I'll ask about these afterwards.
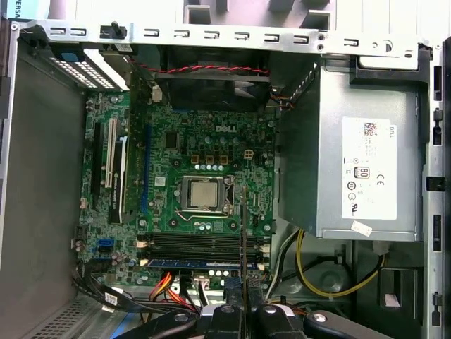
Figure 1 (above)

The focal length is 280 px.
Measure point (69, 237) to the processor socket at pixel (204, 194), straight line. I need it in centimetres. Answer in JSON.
{"answer_cm": 17.0}

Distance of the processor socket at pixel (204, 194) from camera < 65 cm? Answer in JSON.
{"answer": true}

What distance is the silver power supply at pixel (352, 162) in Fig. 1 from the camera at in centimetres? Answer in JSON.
{"answer_cm": 21.5}

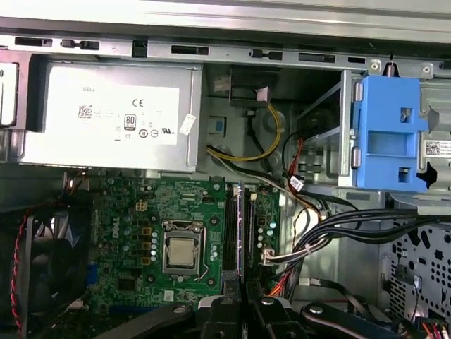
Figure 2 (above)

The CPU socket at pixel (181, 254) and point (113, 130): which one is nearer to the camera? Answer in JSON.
{"answer": "point (113, 130)"}

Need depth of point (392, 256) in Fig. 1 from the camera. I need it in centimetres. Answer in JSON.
{"answer_cm": 26.1}

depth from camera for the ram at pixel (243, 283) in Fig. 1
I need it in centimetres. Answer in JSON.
{"answer_cm": 14.0}

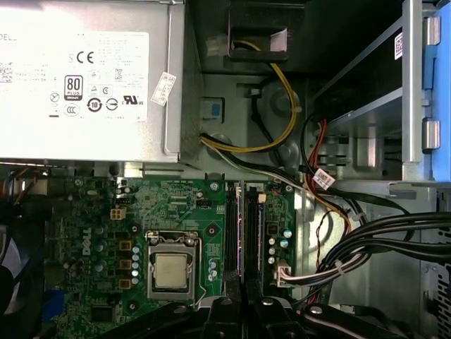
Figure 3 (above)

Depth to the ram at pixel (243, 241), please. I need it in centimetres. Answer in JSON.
{"answer_cm": 26.6}

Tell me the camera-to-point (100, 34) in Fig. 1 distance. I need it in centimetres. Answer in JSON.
{"answer_cm": 20.2}

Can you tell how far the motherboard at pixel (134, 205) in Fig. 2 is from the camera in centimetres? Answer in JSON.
{"answer_cm": 34.5}

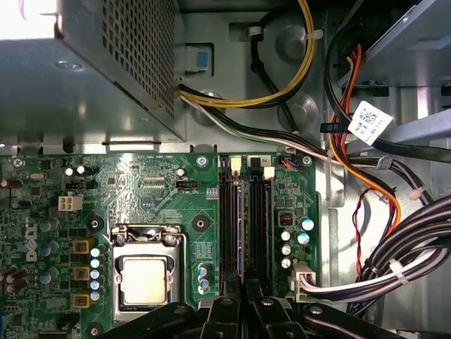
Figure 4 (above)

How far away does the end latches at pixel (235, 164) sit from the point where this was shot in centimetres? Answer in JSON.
{"answer_cm": 18.0}

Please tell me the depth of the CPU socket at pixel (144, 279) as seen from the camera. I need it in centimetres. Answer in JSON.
{"answer_cm": 18.7}

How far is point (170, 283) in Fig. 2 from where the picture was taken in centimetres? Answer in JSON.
{"answer_cm": 34.4}

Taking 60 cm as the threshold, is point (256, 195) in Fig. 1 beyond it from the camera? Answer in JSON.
{"answer": false}

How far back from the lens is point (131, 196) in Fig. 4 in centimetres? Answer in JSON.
{"answer_cm": 19.6}

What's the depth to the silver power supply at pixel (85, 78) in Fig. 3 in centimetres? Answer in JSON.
{"answer_cm": 13.1}

